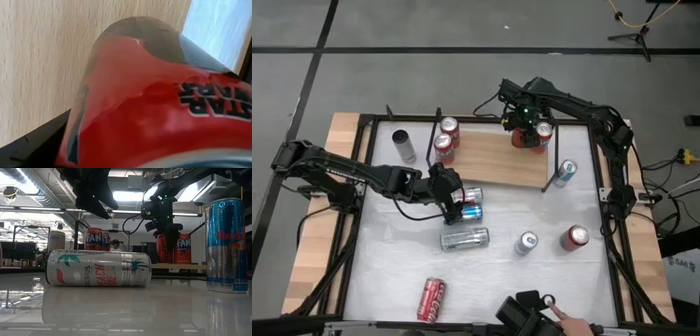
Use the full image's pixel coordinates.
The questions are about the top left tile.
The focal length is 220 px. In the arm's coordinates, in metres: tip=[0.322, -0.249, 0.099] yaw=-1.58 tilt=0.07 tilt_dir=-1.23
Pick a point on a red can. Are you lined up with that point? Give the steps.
Red can: at (176, 124)
Where the gripper would land: (138, 86)
Offset right in the image ~ -0.003 m
Offset up in the image ~ 0.027 m (as if seen from straight overhead; perspective puts the point's pixel below the landing spot)
Image right, in the arm's axes = (cos(yaw), sin(yaw)) = (cos(-1.58), sin(-1.58)) = (-0.009, -1.000)
Image up, in the arm's axes = (-sin(yaw), cos(yaw)) = (1.000, -0.009)
Move = offset right * image right + offset up * image up = -0.003 * (-0.009, -1.000) + 0.027 * (1.000, -0.009) = (0.027, 0.003) m
New position = tip + move = (0.322, -0.249) + (0.027, 0.003) = (0.349, -0.246) m
Length of the move = sqrt(0.027**2 + 0.003**2) = 0.027 m
Lined up (within 0.02 m)? 0.027 >= 0.02, so no
